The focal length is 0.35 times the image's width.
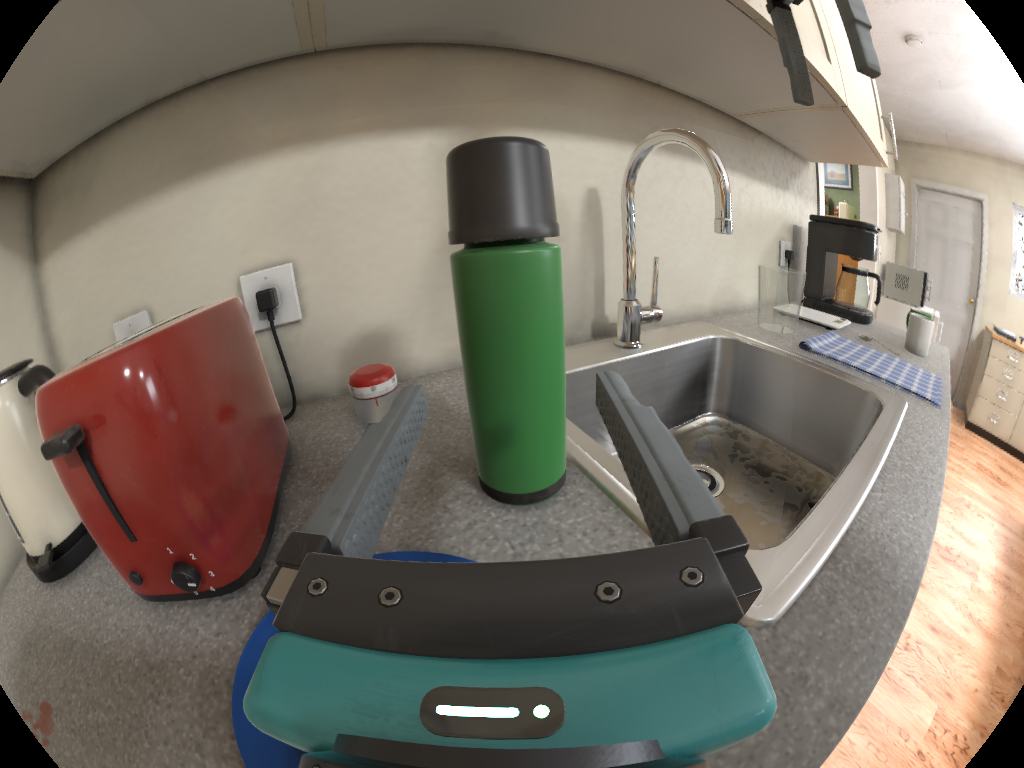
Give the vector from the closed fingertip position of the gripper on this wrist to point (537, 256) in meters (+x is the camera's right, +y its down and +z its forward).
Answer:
(0.016, -0.081, 0.035)

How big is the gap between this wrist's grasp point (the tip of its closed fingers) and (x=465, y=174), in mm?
132

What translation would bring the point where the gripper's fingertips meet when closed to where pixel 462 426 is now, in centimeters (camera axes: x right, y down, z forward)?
(-5.5, 4.3, 23.3)

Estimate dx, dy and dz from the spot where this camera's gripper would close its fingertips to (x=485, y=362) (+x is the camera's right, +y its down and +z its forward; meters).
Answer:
(-0.016, -0.019, 0.061)

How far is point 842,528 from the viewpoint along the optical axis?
18.1cm

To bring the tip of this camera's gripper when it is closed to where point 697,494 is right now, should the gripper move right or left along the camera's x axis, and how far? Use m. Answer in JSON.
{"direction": "right", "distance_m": 0.049}

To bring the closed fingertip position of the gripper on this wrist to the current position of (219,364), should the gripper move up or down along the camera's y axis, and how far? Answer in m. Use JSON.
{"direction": "up", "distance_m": 0.020}

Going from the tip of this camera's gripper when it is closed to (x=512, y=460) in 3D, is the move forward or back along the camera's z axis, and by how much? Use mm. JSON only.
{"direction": "forward", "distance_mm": 87}

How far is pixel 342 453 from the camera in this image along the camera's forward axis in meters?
0.361

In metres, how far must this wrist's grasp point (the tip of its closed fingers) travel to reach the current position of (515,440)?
0.087

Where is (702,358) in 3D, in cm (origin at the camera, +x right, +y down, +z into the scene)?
(37.9, -5.1, 64.2)

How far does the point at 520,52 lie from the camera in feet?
1.362

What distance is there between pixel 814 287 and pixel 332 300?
130.5cm

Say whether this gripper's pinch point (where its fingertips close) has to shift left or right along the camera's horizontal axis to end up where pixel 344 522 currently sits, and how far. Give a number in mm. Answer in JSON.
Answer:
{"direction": "left", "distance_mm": 44}

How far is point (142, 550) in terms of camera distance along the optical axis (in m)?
0.131

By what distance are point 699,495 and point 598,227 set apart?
60.7 centimetres

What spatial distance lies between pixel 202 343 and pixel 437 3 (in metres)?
0.472

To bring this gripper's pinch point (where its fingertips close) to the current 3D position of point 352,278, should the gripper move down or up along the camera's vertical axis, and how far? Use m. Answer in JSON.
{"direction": "up", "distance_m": 0.156}

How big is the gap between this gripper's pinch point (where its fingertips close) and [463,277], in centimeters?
8.9

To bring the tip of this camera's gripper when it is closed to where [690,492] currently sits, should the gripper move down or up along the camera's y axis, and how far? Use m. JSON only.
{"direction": "down", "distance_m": 0.024}
